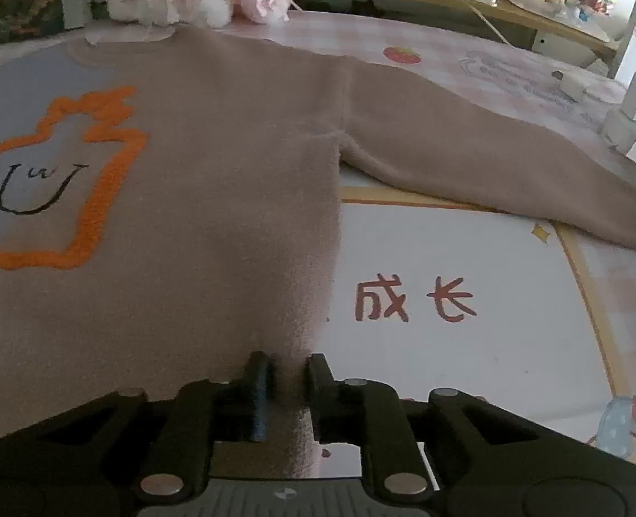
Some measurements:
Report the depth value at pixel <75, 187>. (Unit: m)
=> 0.214 meters
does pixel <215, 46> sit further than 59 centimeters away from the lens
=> no
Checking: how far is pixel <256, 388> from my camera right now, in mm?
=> 99 millimeters
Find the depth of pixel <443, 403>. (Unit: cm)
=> 8.4 centimeters
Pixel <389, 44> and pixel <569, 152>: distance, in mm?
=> 209 millimeters
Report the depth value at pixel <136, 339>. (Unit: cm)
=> 16.0 centimeters
